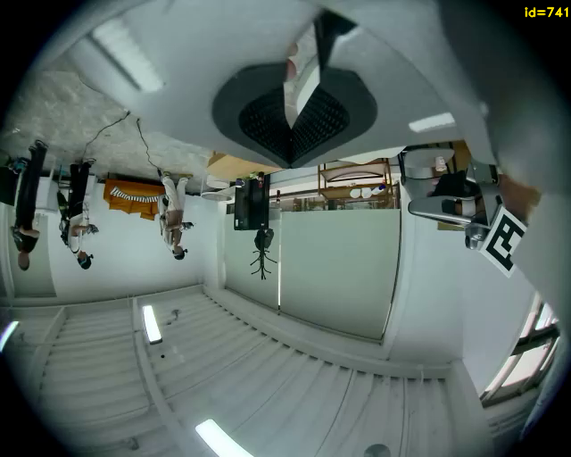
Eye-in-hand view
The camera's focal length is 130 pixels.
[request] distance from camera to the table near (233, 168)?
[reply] 119 centimetres
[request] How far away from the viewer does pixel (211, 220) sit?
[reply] 300 centimetres
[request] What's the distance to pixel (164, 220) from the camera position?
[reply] 199 centimetres
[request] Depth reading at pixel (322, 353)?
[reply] 147 centimetres
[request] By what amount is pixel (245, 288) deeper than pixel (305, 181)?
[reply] 92 centimetres
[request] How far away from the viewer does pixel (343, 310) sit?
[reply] 164 centimetres
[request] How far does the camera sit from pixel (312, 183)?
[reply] 174 centimetres
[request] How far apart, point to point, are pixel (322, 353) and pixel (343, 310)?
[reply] 67 centimetres
